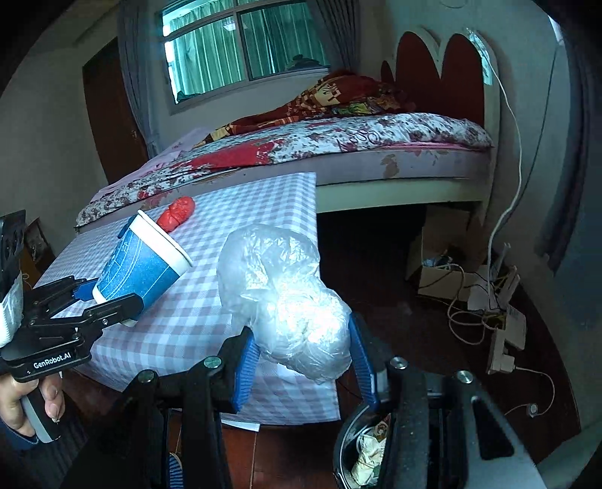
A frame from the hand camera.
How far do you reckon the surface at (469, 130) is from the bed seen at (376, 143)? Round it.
14 inches
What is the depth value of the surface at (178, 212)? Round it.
18 inches
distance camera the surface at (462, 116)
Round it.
26 inches
